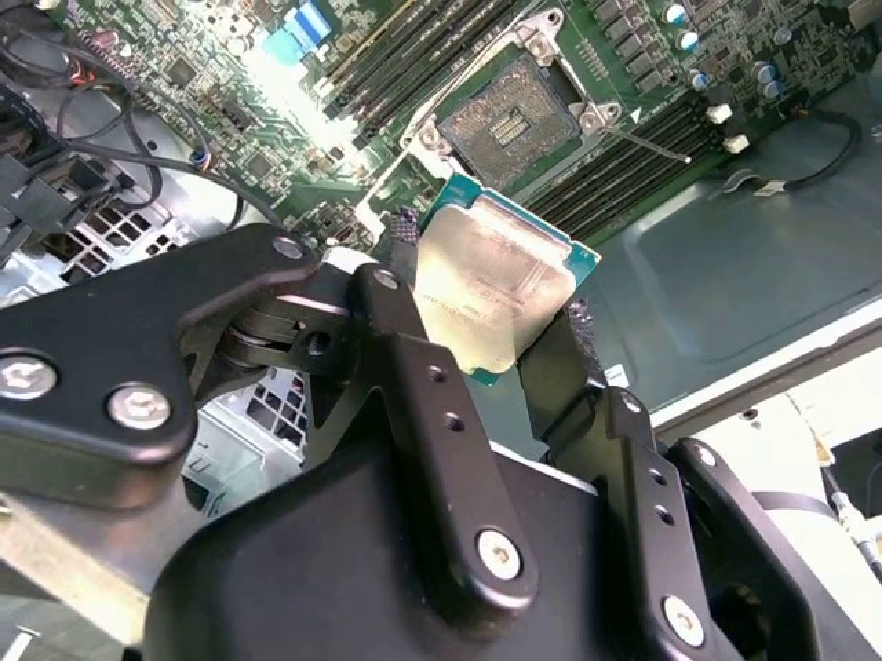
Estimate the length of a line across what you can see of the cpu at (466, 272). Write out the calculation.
Physical span ≈ 4.3 cm
Endpoints: (417, 241), (549, 324)
Span in the image = √((549 − 417)² + (324 − 241)²) = 156 px
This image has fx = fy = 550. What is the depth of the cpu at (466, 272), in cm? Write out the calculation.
Distance = focal length × physical span ÷ span in the image = 550 × 4.3 ÷ 156 = 15.2 cm
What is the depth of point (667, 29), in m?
0.26
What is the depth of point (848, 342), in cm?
18.5
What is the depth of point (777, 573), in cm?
8.9
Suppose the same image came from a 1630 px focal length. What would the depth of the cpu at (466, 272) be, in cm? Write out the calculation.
Distance = focal length × physical span ÷ span in the image = 1630 × 4.3 ÷ 156 = 44.9 cm
